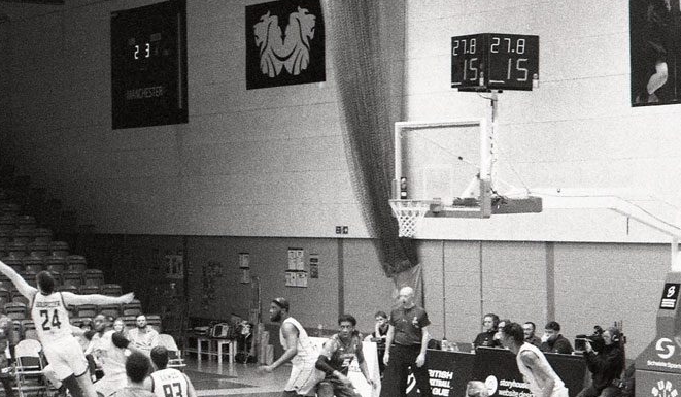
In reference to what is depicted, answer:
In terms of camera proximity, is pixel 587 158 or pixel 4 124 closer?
pixel 587 158

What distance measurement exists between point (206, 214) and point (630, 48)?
12.1 m

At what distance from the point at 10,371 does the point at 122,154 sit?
36.4 ft

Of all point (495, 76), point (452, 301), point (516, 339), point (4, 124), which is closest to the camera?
point (516, 339)

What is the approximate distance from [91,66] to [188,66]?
409 centimetres

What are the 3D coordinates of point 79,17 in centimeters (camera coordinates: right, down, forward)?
(-607, -423, 3511)

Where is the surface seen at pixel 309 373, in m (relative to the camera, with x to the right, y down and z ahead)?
(-0.33, 1.90, 16.34)

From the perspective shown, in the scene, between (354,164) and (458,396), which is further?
(354,164)

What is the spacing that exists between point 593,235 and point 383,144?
474 centimetres

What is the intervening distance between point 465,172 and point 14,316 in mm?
8635

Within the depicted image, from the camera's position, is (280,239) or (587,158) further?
(280,239)

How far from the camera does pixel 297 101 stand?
93.4ft

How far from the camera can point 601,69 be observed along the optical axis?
22.4 meters

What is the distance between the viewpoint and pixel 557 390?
45.2 feet

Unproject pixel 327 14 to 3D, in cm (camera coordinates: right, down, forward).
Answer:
(-24, -316, 2620)

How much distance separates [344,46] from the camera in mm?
26054

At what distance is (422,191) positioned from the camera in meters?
25.9

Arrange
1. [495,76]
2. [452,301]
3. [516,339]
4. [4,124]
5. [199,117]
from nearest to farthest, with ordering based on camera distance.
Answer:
1. [516,339]
2. [495,76]
3. [452,301]
4. [199,117]
5. [4,124]

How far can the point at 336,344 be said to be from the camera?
1674 centimetres

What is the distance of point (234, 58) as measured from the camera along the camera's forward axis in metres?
30.2

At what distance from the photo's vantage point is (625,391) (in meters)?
20.0

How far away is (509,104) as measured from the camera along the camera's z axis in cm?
2412

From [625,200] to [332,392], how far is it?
511cm
